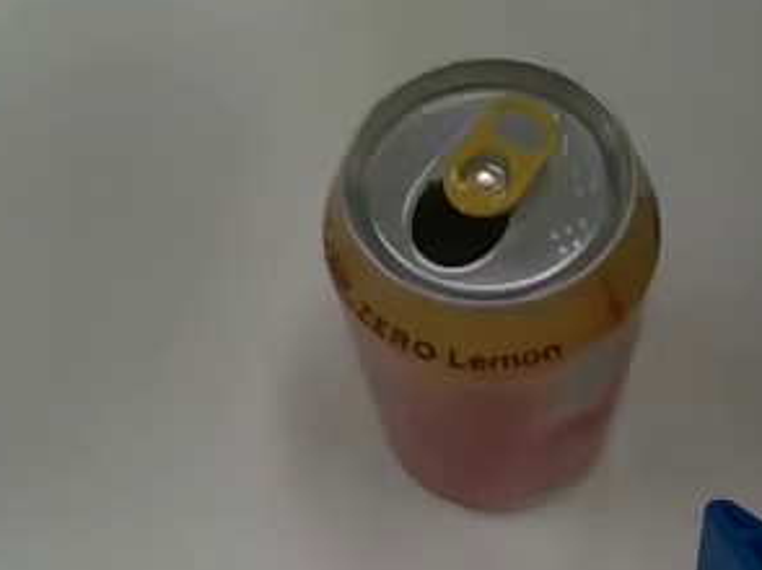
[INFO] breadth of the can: 6 centimeters
